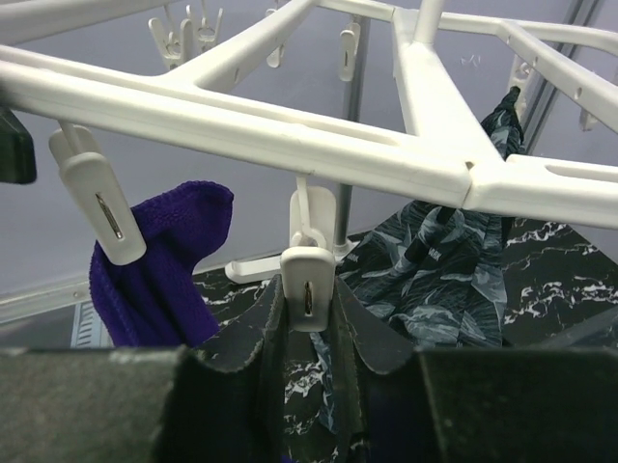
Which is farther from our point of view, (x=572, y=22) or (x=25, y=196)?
(x=572, y=22)

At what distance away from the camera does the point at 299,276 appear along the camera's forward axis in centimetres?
12.0

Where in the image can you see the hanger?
[290,125]

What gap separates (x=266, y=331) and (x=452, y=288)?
35.9 cm

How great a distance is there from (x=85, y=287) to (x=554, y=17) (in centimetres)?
85.9

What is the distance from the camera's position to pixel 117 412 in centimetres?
3.1

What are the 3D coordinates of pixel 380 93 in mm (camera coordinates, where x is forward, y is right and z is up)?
(573, 103, 217)

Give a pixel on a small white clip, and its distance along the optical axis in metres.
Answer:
[307, 275], 0.120 metres

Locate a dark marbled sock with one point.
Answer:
(435, 280)

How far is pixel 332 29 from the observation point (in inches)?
19.27

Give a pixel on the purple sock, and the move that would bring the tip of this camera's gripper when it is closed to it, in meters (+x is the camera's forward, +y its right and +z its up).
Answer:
(154, 270), offset (0.061, -0.086, 0.000)

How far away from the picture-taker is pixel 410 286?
432mm

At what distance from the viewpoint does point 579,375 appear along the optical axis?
0.032 metres

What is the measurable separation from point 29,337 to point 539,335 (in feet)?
2.426

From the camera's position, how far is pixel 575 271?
632 mm

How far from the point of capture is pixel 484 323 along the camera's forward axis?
0.413m

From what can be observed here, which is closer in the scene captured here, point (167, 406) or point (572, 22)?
point (167, 406)

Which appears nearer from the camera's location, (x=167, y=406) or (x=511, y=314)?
(x=167, y=406)

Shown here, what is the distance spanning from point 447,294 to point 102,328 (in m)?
0.482

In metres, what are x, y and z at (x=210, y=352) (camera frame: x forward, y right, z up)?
(0.076, -0.021, -0.023)

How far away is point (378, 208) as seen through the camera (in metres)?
0.726
